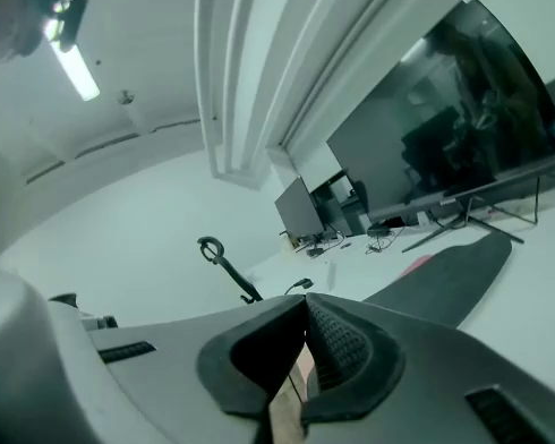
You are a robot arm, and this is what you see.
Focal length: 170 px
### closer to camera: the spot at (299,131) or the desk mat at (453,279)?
desk mat at (453,279)

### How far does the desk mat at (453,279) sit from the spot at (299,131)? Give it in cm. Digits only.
150.0

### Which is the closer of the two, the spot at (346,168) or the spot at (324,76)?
spot at (346,168)

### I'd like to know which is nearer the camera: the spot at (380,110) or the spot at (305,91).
spot at (380,110)

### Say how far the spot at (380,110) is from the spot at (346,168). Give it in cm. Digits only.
25.1

